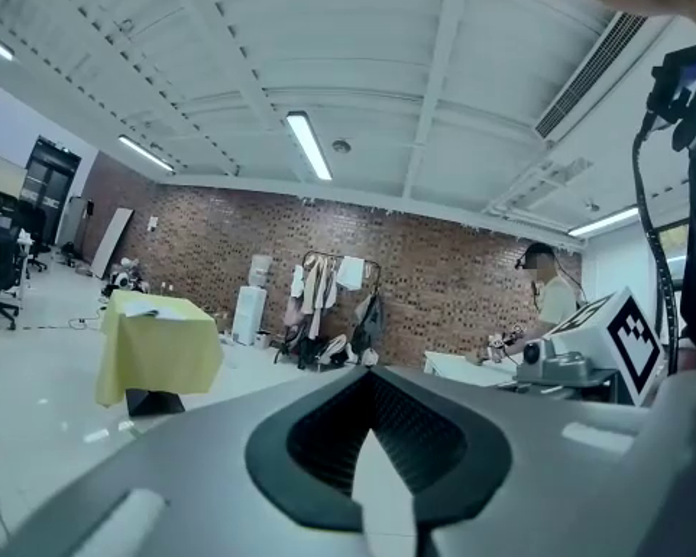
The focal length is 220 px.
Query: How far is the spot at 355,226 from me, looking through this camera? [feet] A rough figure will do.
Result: ~11 feet
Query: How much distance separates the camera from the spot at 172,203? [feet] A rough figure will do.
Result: ~13 feet
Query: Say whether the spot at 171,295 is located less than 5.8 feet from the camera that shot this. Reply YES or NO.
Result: NO
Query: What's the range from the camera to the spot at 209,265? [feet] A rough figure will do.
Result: ~12 feet
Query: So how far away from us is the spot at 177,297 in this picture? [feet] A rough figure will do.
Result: ~12 feet
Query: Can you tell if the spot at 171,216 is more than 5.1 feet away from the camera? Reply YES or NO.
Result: YES
